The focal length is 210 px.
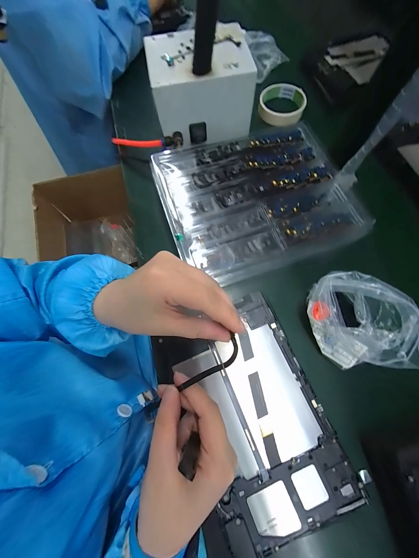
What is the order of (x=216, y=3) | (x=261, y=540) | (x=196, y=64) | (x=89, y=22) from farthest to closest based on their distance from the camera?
(x=89, y=22) > (x=196, y=64) > (x=216, y=3) > (x=261, y=540)

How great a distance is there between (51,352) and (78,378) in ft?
0.144

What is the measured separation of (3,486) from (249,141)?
0.478 meters

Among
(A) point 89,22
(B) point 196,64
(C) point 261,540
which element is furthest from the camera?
(A) point 89,22

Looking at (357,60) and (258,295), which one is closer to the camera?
(258,295)

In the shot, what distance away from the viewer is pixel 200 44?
0.281m

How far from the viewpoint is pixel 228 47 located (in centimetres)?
33.1

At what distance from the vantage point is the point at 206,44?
278 mm

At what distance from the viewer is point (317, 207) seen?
1.059 ft

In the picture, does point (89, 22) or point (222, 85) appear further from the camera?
point (89, 22)

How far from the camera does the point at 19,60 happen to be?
475 millimetres

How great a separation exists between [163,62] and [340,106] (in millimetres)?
327

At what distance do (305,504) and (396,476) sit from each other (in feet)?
0.305

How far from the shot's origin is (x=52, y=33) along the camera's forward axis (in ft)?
1.343

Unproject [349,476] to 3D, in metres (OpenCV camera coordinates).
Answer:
(0.147, 0.207, 0.220)

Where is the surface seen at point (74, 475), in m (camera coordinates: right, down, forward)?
(-0.120, 0.174, 0.186)

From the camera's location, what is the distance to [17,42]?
1.437 ft

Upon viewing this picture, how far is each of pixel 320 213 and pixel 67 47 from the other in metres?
0.603

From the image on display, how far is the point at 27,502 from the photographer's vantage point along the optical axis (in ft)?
0.507

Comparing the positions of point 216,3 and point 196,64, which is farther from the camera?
point 196,64

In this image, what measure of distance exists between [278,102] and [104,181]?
512 mm

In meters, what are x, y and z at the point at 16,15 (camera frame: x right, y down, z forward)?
(-0.364, -0.499, 0.397)

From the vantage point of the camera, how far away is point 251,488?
0.220 m
